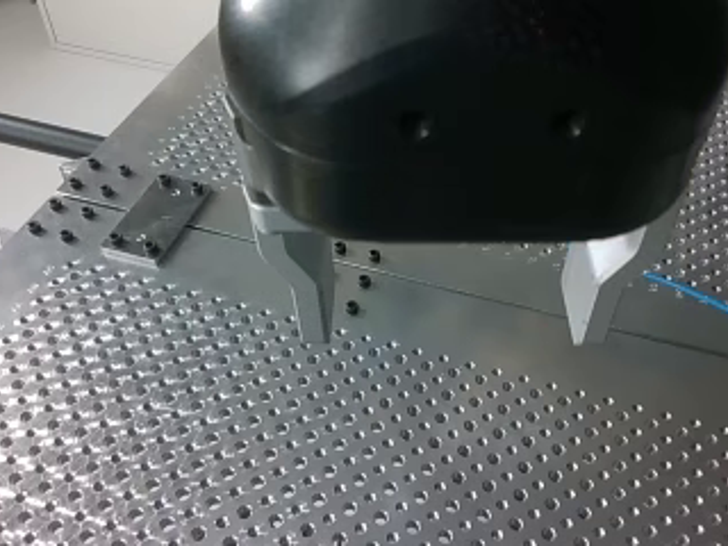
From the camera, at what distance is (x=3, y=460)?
439mm

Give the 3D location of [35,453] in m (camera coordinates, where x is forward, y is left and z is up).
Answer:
(0.443, 0.205, -0.113)

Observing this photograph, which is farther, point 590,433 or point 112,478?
point 590,433

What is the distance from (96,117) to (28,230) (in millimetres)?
1369

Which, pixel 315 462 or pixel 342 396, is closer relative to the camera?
pixel 315 462

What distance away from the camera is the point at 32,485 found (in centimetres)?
42.8

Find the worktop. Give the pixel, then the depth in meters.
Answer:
[253, 453], 0.445 meters

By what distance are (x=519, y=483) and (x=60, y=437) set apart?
11.61 inches

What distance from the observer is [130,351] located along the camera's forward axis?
50.0 cm

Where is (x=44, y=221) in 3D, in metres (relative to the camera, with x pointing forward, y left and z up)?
(0.590, 0.263, 0.042)

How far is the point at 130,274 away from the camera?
0.552 metres

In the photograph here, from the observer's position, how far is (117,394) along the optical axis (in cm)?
47.4

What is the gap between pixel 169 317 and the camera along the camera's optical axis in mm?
522

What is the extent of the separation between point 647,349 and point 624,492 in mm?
125

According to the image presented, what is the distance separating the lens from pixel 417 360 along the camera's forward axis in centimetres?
50.1

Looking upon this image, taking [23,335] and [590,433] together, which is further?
[23,335]

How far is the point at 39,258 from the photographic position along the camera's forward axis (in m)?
0.561

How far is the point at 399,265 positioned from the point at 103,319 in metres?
0.229
